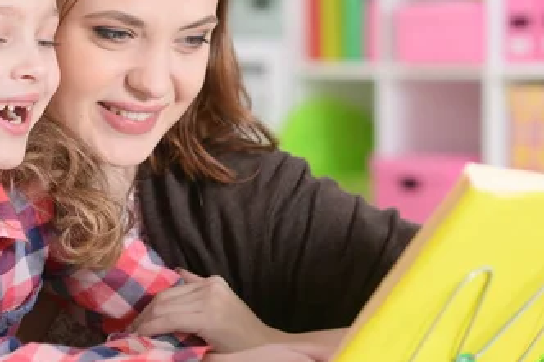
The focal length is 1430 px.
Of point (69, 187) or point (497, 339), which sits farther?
point (69, 187)

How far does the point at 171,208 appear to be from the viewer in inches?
59.7

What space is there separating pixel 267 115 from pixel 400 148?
0.39 m

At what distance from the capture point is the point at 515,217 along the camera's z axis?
2.79 feet

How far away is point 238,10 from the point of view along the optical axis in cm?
397

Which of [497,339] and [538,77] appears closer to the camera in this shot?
[497,339]

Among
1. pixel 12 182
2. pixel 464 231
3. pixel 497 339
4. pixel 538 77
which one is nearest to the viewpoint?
pixel 464 231

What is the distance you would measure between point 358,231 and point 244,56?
2248mm

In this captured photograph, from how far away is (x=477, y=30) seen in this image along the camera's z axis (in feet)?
10.8

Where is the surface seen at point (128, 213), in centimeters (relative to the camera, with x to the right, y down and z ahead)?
(-15, 3, 149)

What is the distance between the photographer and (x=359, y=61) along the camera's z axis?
3649mm

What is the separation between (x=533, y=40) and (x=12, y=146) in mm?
2092

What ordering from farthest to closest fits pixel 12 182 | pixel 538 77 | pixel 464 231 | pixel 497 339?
pixel 538 77
pixel 12 182
pixel 497 339
pixel 464 231

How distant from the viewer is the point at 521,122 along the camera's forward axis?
3.19 metres

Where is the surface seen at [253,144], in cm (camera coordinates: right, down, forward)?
(-2, -4, 158)

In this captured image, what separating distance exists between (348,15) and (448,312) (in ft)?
9.25

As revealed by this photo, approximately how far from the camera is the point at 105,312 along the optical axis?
4.51 feet

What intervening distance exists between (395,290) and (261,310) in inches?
27.9

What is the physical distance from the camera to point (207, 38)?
1.47m

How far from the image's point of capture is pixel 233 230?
4.98 feet

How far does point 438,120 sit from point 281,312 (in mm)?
2140

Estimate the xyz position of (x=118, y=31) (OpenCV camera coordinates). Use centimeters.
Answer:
(-15, -15, 141)

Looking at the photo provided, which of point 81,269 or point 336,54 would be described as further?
point 336,54
